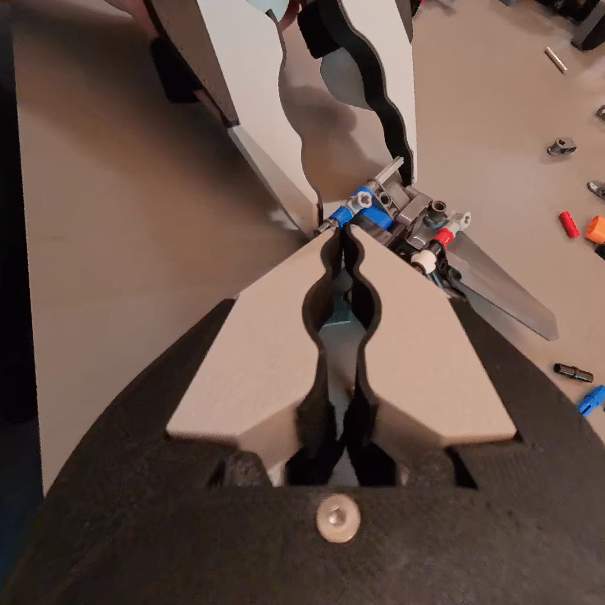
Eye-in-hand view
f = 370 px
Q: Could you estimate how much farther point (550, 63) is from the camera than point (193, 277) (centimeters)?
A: 5.1 cm behind.
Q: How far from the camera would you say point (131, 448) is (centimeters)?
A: I'd estimate 6.8 cm.
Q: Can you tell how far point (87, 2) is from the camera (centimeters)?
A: Point (87, 2) sits about 22.3 cm away.
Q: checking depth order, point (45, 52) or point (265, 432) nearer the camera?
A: The nearer one is point (265, 432).
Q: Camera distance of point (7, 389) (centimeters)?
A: It's roughly 17.8 cm from the lens.
